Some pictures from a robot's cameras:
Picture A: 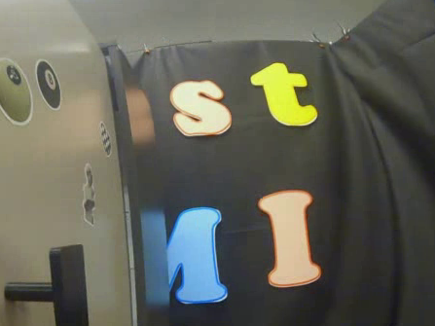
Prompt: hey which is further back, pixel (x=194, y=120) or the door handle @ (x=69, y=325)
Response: pixel (x=194, y=120)

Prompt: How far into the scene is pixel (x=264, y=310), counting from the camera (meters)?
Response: 0.768 m

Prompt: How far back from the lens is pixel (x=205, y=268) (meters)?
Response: 0.815 m

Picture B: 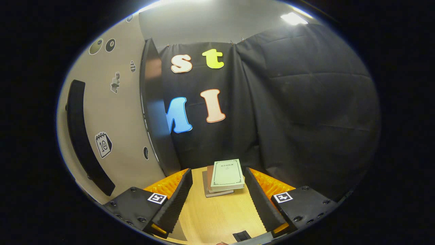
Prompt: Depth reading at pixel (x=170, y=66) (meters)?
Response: 0.743 m

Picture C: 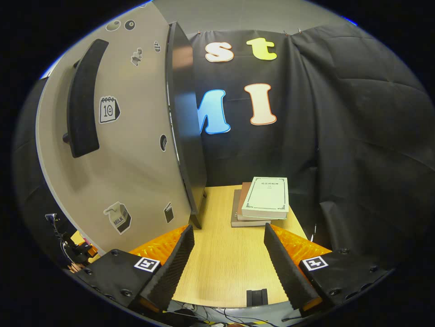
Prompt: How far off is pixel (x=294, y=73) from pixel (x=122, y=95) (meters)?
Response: 0.879 m

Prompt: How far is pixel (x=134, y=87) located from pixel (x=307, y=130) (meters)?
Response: 0.801 m

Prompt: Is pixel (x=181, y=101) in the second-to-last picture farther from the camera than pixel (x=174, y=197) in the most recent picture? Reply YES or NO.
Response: YES

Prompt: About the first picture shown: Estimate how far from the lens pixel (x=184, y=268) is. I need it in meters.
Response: 0.815 m

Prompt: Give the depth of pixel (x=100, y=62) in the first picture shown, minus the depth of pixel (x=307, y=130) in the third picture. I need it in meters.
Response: -0.223 m

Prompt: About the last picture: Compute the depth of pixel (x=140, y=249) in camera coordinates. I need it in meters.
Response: 0.083 m

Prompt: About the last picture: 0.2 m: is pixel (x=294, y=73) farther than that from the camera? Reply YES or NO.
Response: YES

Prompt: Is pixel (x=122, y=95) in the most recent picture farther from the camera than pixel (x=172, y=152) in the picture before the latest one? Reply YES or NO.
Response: NO

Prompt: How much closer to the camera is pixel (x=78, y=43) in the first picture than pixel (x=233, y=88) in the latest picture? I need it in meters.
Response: 0.399 m

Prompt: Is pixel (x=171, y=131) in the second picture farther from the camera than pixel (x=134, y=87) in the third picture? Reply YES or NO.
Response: YES

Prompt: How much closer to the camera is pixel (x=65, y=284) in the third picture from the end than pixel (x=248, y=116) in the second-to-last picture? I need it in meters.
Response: 0.717 m

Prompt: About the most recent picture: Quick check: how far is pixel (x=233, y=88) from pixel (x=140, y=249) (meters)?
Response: 0.870 m

